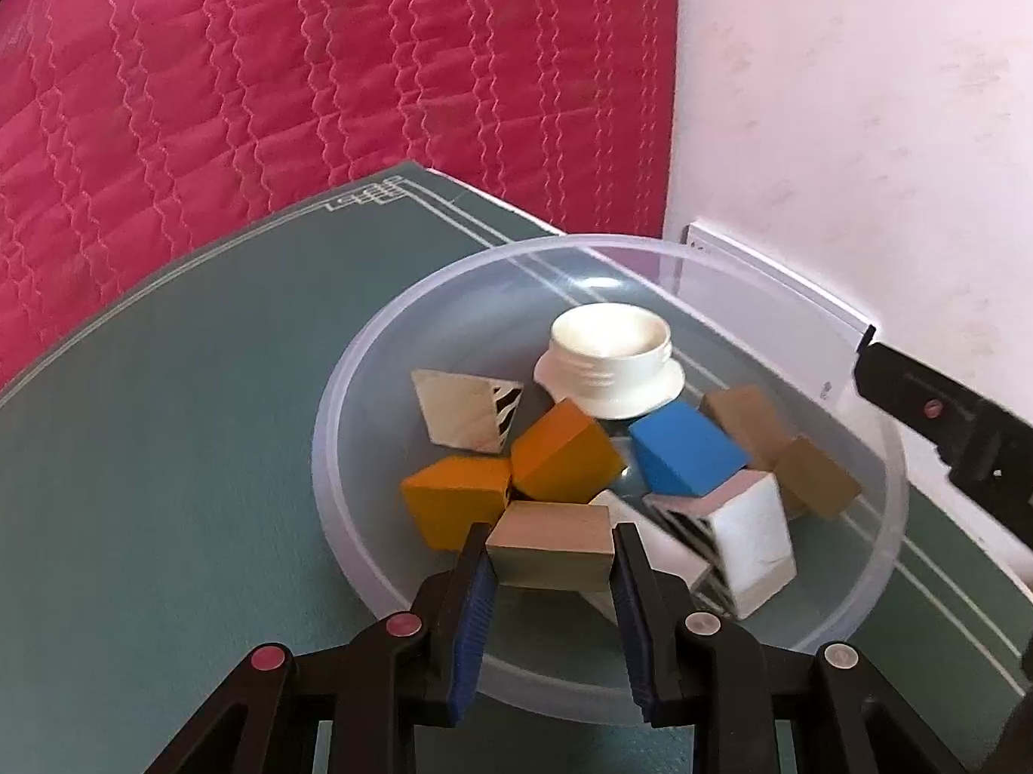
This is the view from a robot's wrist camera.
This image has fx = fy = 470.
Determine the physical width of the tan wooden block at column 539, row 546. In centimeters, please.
3.0 centimeters
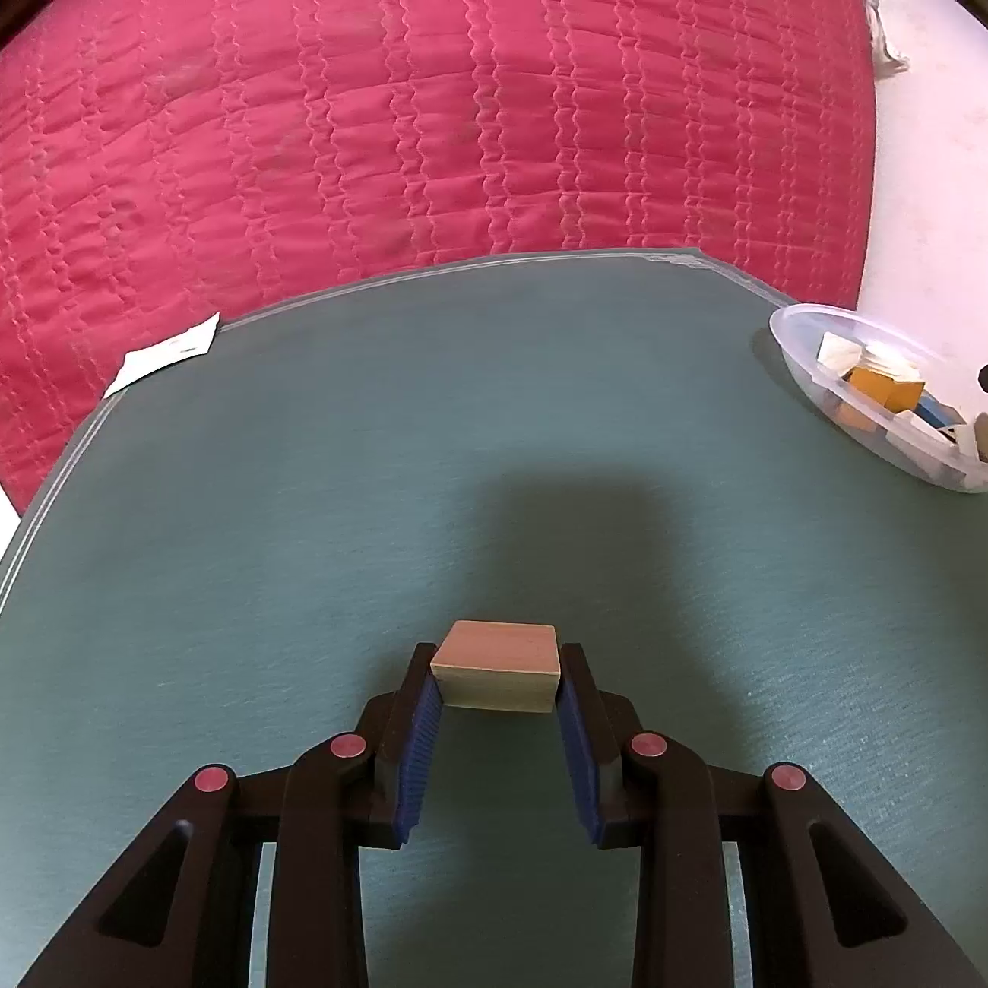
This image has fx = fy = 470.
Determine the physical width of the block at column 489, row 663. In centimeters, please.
3.0 centimeters
